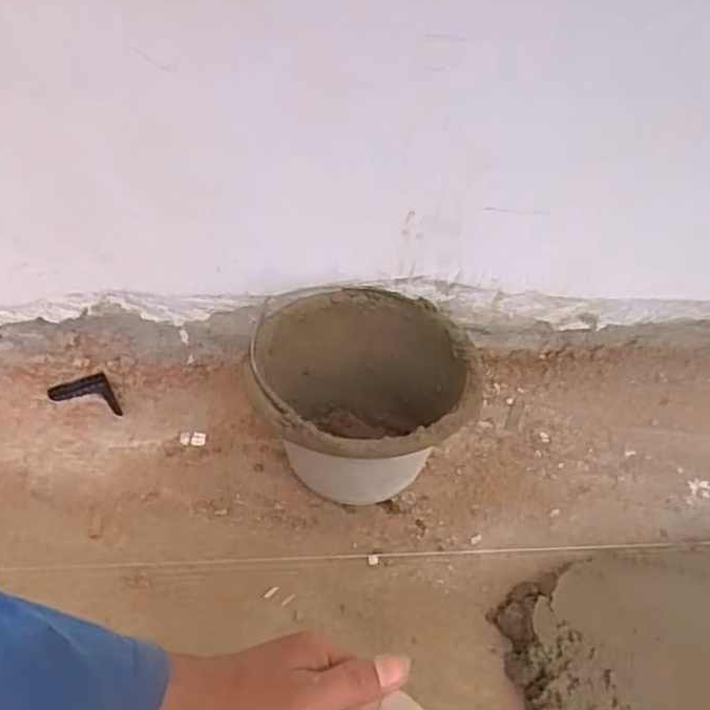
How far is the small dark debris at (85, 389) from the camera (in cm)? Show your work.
Edge pixels: (46, 393), (122, 411)
Physical span ~ 10.5 cm
Span in the image = sqrt((122 - 46)**2 + (411 - 393)**2) = 78 px
Focal length ~ 670 px
Distance = focal length * physical span / span in the image = 670 * 10.5 / 78 = 90.2 cm
